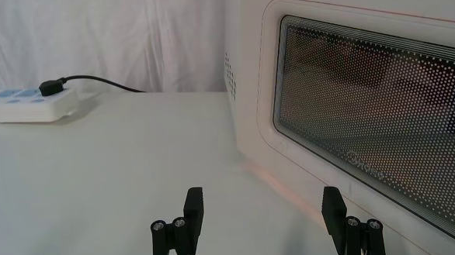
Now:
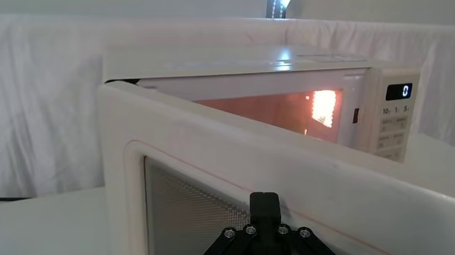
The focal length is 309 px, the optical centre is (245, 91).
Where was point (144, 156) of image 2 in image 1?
[283, 17]
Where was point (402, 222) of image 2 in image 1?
out of view
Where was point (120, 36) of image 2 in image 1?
out of view
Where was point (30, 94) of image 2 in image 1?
[163, 4]
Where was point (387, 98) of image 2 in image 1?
out of view
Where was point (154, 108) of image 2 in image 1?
out of view
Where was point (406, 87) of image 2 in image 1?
out of view
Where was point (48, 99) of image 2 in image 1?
[176, 11]
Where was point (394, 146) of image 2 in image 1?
out of view
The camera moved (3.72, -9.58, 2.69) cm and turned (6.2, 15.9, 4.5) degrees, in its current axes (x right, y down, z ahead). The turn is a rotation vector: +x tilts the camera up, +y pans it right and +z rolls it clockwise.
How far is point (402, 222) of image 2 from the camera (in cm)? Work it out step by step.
In image 1: out of view, so can't triangulate
Depth by eye ≈ 15.3 cm
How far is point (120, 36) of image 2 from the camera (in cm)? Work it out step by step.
In image 1: out of view, so can't triangulate
Depth by eye ≈ 57.4 cm
